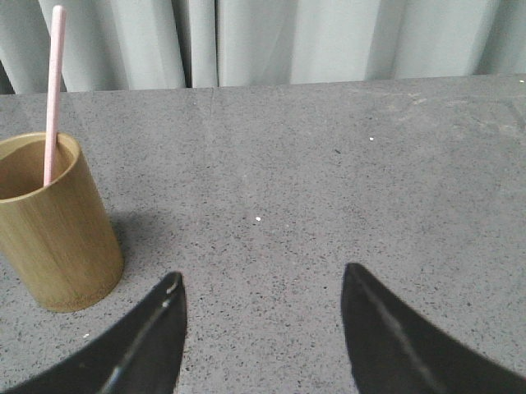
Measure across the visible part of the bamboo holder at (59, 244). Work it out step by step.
Actual span ≈ 14.7 cm
Edges: (16, 136), (82, 308)
Span in pixels = √((82 − 16)² + (308 − 136)²) = 184 px
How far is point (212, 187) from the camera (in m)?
0.46
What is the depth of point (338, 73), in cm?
66.4
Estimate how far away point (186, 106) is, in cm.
60.3
